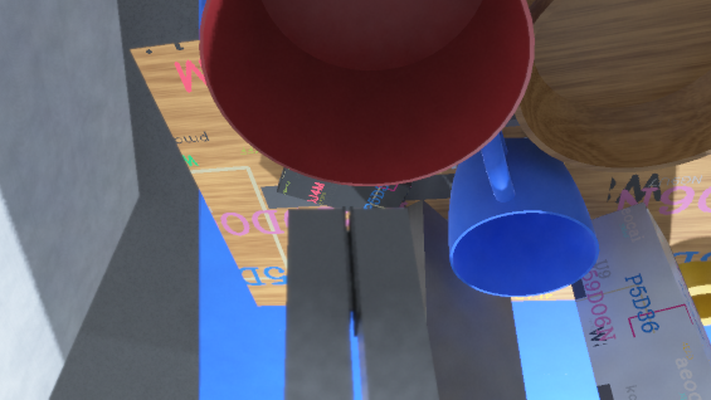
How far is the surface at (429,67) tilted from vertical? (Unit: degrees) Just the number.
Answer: 4
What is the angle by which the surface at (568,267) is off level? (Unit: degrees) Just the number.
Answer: 89
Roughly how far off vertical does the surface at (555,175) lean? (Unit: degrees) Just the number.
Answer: 6
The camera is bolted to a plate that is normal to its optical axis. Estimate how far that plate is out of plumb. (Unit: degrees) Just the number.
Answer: 42
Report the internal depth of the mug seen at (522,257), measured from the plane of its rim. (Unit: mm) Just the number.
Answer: 58
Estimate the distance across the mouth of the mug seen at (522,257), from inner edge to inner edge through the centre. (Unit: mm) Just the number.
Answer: 72
